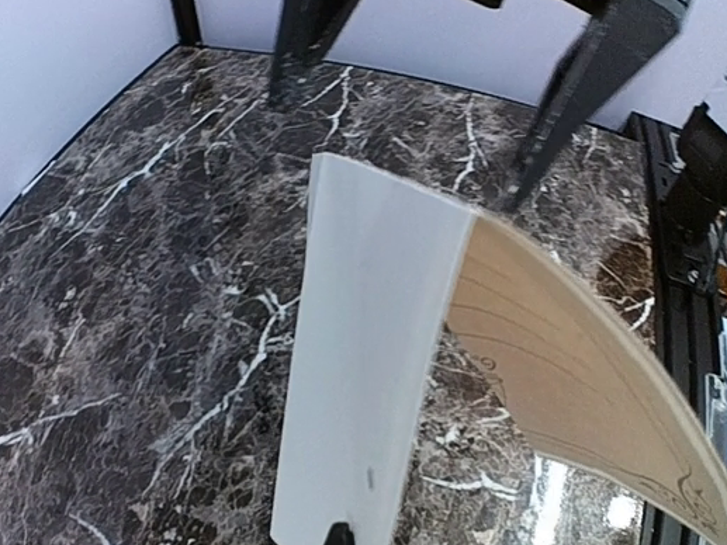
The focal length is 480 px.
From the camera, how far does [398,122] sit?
1.814 ft

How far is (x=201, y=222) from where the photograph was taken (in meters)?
0.454

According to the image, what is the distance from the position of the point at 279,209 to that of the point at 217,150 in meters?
0.126

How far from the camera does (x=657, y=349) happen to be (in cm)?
38.1

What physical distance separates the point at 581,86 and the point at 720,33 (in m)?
0.614

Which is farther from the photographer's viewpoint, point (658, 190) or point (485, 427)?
point (658, 190)

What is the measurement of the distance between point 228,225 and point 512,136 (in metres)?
0.345

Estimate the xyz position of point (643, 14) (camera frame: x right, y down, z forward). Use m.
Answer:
(0.073, -0.067, 0.099)

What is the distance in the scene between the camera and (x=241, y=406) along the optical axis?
34.6 cm

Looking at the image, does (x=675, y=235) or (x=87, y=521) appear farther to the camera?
(x=675, y=235)

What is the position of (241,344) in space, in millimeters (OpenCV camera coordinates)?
(-98, 58, 377)

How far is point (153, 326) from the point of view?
0.384m

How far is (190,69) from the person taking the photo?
0.633 meters

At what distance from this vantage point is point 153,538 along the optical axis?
0.281 metres

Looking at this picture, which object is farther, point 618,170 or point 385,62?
point 385,62

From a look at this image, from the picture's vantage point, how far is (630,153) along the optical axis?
0.547 meters

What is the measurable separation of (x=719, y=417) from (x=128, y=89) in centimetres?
81.5

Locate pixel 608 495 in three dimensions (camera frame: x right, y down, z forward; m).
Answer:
(0.187, 0.166, 0.306)

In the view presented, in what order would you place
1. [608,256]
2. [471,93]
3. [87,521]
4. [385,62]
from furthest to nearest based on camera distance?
[385,62], [471,93], [608,256], [87,521]

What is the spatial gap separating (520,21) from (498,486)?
1.893 ft

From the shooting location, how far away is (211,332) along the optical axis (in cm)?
38.3

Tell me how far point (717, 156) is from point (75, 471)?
0.615 m

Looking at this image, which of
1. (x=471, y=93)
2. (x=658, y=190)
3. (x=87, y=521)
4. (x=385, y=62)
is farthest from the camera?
(x=385, y=62)
